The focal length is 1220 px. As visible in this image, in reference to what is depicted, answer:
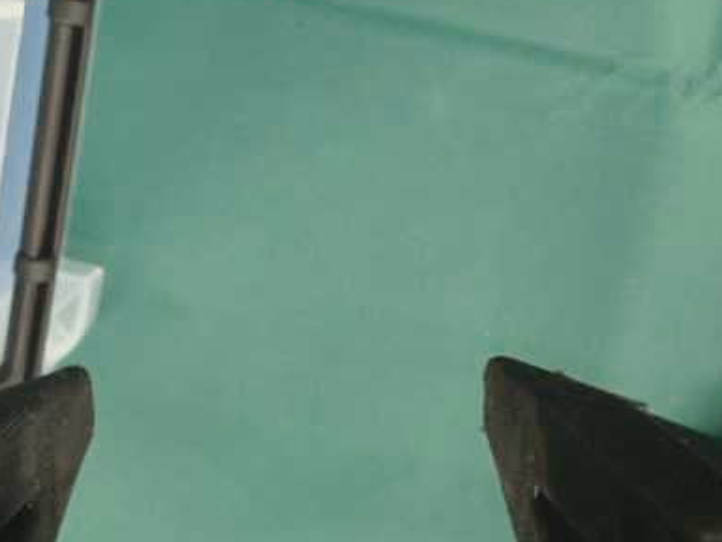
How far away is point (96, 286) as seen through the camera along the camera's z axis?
38.9 cm

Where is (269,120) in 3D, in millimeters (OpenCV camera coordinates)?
(-28, -46, 376)

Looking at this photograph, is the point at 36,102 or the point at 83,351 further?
the point at 83,351

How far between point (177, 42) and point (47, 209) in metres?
0.107

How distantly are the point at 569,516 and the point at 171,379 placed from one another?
0.936 feet

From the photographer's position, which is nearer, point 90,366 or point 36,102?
point 36,102

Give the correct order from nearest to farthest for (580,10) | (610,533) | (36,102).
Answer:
(610,533)
(36,102)
(580,10)

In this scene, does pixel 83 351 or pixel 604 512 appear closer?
pixel 604 512

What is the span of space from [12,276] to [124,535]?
0.162 m

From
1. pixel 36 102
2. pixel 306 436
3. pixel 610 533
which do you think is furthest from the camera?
pixel 306 436

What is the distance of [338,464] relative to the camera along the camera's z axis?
0.404 metres

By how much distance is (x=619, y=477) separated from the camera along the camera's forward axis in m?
0.114

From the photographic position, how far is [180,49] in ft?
1.222

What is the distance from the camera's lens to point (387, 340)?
0.391 meters

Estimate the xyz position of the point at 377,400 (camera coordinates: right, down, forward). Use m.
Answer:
(0.006, 0.042, 0.396)

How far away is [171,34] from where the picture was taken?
14.63 inches

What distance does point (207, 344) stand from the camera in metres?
0.397

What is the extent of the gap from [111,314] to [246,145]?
73 millimetres

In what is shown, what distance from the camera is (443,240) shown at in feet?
1.247

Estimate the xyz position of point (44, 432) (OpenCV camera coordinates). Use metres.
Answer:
(-0.037, 0.019, 0.140)

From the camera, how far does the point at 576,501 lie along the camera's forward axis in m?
0.128

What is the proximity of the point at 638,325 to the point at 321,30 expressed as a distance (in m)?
0.132

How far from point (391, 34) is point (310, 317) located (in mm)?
92
